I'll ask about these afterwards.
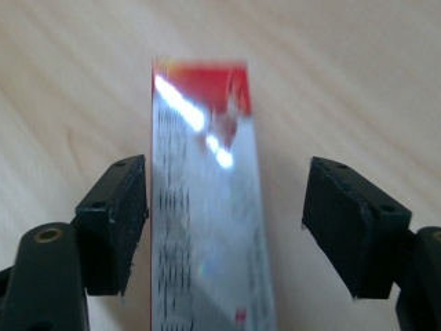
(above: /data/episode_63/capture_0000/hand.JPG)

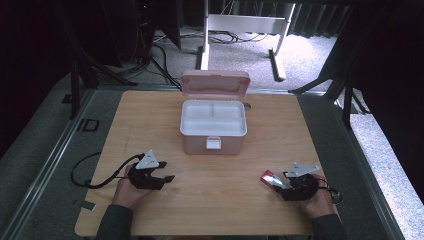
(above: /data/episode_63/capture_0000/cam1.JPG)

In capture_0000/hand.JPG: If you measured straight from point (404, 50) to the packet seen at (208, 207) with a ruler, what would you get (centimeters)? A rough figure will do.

16cm

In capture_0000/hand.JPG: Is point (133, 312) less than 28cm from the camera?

yes

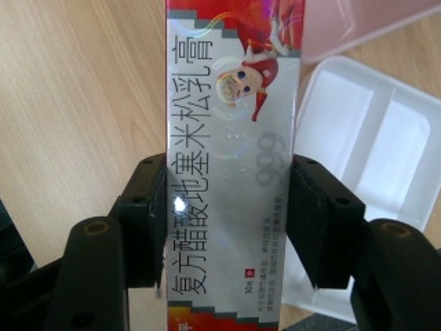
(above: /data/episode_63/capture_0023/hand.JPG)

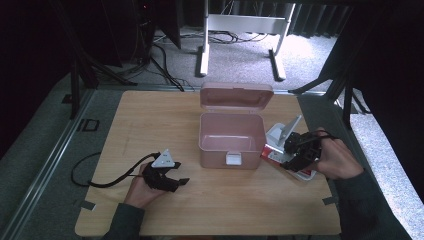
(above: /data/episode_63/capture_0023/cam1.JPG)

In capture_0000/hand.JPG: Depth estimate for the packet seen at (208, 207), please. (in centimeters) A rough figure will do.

10cm

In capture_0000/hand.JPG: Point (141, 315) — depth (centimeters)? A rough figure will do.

11cm

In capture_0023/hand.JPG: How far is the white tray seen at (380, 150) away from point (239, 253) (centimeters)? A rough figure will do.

27cm

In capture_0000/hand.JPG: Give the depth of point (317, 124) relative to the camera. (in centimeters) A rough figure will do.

16cm

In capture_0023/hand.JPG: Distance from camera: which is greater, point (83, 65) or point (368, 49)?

point (368, 49)

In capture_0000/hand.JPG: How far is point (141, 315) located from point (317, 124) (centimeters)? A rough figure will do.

12cm

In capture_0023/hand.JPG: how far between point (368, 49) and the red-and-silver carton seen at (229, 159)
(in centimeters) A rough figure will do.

27cm

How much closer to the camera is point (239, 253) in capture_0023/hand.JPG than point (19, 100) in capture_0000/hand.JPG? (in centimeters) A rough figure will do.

4cm

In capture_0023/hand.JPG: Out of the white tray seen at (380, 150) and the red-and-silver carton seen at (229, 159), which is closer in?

the red-and-silver carton

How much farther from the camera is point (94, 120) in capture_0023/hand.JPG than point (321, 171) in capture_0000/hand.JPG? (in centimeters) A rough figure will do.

16cm

